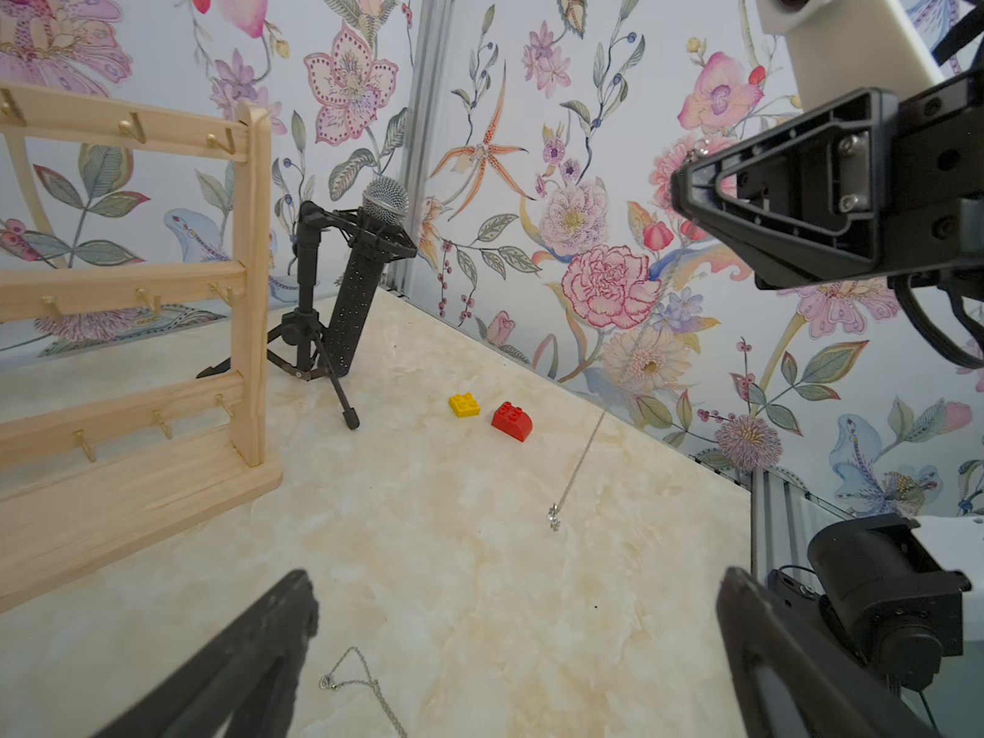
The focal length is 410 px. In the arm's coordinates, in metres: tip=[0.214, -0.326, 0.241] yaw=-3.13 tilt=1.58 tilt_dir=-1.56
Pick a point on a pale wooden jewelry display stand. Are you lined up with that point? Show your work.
Pale wooden jewelry display stand: at (125, 518)
Spot straight below the gripper: below the image
Error right in the image ~ -0.238 m
Error up in the image ~ 0.161 m
Image right, in the arm's axes = (cos(yaw), sin(yaw)) = (cos(-3.13), sin(-3.13)) = (-1.000, -0.012)
Image up, in the arm's axes = (-sin(yaw), cos(yaw)) = (0.012, -1.000)
Move = error right * image right + error up * image up = -0.238 * (-1.000, -0.012) + 0.161 * (0.012, -1.000) = (0.240, -0.158) m
Target = tip + move = (0.214, -0.326) + (0.240, -0.158) = (0.454, -0.484) m
Length of the move = sqrt(0.240**2 + (-0.158)**2) = 0.287 m
Lined up (within 0.02 m)? 0.287 >= 0.02, so no
